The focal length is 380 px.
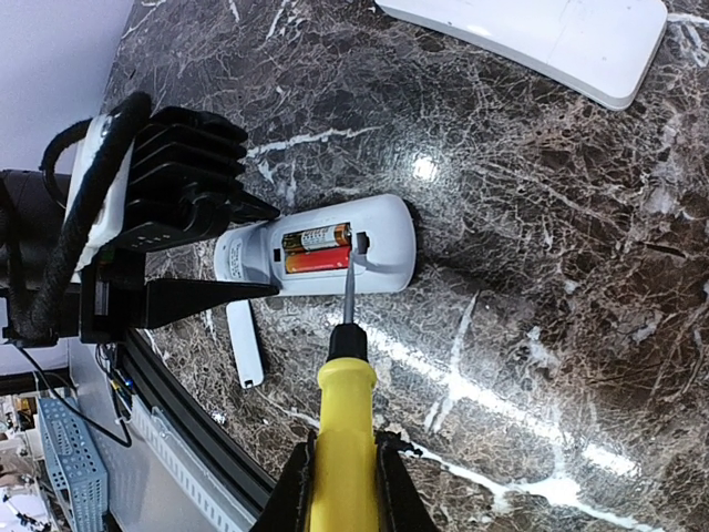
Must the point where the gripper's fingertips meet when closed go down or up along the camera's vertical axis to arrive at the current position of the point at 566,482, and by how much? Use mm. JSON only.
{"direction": "down", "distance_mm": 44}

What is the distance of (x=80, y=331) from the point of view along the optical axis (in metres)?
0.127

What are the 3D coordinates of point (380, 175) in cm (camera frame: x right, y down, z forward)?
(1.9, -4.6, 18.7)

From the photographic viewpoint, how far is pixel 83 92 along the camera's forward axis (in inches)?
18.67

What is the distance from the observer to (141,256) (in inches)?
5.61

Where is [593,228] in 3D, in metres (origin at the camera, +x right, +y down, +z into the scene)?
(0.099, -0.015, 0.128)

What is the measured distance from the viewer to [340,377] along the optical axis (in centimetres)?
11.0

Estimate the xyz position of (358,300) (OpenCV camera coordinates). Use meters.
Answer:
(0.008, 0.018, 0.197)

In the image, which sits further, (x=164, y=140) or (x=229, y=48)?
(x=229, y=48)

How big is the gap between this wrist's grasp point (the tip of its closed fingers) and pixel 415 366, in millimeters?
90

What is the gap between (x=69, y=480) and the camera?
444 millimetres

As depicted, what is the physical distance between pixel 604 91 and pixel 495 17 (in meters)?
0.057

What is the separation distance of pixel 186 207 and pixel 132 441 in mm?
462

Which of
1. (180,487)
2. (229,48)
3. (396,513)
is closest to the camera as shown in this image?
(396,513)

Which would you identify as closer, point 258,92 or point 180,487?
point 258,92

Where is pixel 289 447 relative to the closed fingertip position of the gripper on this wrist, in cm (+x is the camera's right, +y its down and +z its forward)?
(-3.6, 6.8, 13.7)

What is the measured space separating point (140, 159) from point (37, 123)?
60.1 centimetres

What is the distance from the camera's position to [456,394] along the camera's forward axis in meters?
0.164

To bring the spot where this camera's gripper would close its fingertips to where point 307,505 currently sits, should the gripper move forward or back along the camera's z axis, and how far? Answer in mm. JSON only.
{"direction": "back", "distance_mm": 29}

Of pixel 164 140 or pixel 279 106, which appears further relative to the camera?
pixel 279 106

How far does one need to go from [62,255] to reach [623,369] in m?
0.184

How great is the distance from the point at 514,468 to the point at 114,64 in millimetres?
676

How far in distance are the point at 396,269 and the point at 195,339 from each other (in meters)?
0.201

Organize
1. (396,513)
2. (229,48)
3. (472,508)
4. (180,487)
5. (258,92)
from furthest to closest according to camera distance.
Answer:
(180,487)
(229,48)
(258,92)
(472,508)
(396,513)

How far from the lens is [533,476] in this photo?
140 mm

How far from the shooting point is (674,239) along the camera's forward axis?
4.23 inches

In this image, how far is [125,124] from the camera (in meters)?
0.072
